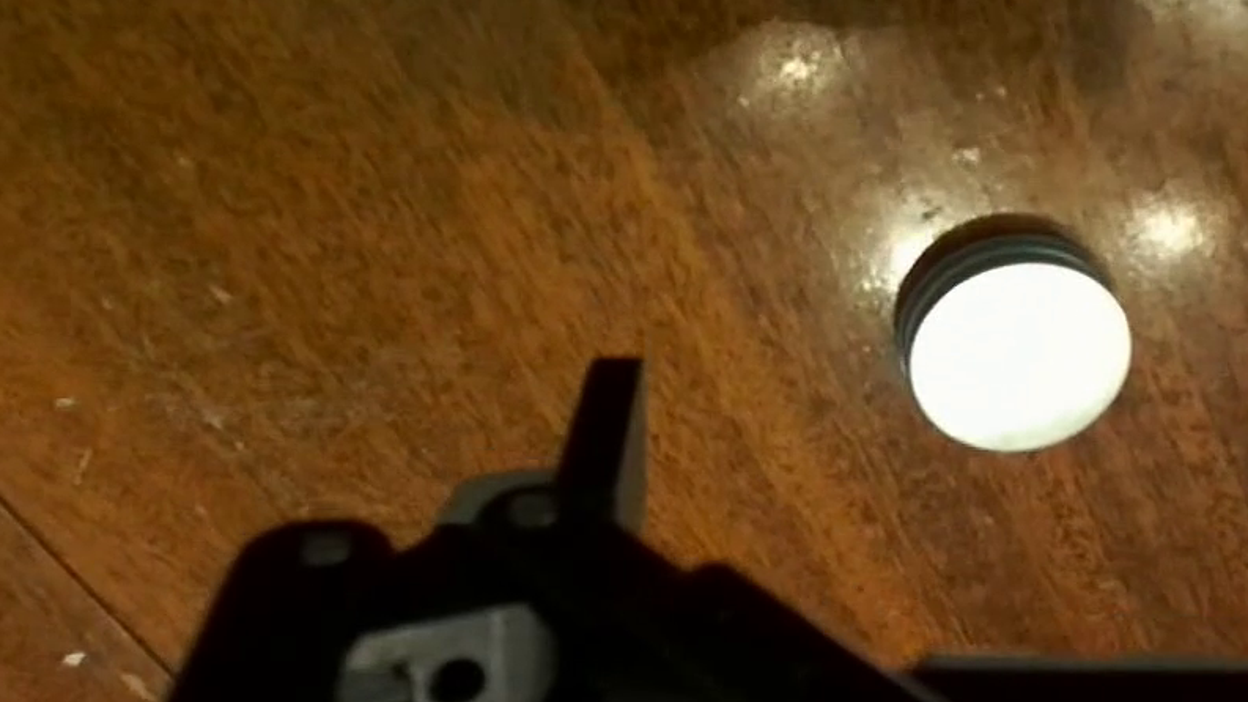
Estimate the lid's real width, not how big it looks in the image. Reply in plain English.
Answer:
The lid: about 1.6 in.
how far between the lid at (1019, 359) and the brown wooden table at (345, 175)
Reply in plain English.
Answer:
Just about 5.1 in.
